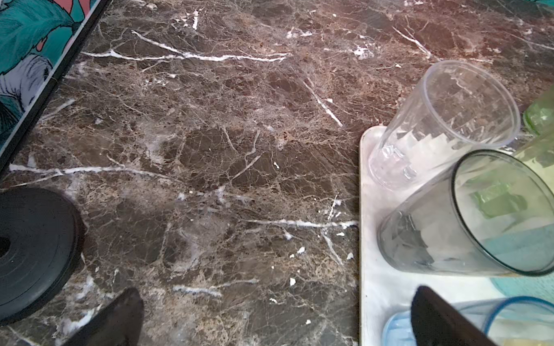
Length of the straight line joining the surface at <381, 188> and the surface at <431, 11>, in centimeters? The actual distance between the surface at <381, 188> and the surface at <431, 11> is close to 37.5 cm.
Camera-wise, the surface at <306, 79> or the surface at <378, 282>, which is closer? Of the surface at <306, 79> and the surface at <378, 282>, nearest the camera position is the surface at <378, 282>.
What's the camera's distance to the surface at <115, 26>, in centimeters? In camera coordinates, the surface at <115, 26> has a depth of 38.3 cm.
